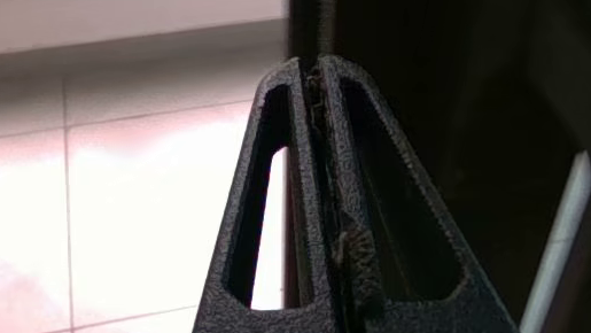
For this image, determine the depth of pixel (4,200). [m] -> The depth is 1.505 metres.
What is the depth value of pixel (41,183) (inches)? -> It's about 60.7 inches away.
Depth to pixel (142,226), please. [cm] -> The camera is 148.8 centimetres from pixel (142,226).
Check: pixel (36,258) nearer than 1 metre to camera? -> nope
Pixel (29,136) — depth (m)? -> The depth is 1.635 metres.
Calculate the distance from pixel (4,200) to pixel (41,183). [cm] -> Approximately 8.3 centimetres.
